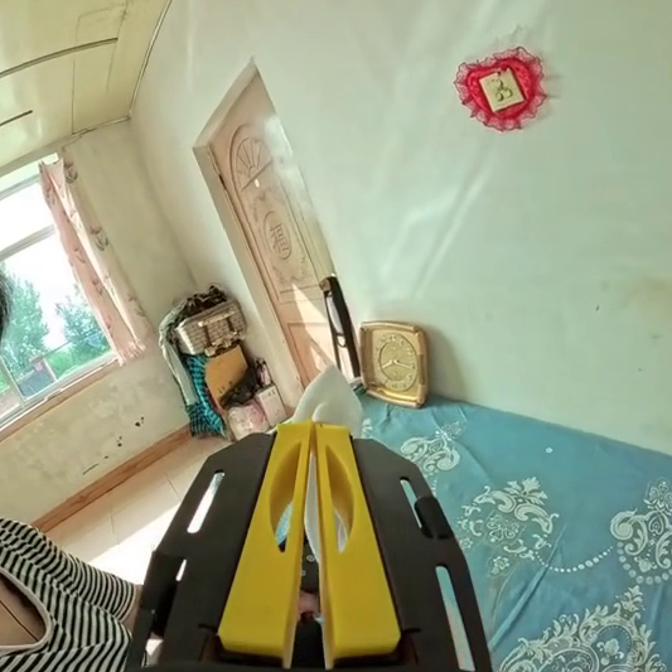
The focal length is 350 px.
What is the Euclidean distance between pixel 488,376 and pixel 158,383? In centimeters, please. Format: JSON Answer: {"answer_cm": 331.5}
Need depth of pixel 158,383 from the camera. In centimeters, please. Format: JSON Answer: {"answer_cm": 350.4}
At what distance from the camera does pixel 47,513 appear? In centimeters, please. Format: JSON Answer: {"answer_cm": 271.4}
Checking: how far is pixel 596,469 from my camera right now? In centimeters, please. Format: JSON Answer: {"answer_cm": 91.7}
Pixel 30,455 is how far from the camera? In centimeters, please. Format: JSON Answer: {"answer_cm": 268.4}
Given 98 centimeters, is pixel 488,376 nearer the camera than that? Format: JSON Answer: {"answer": false}
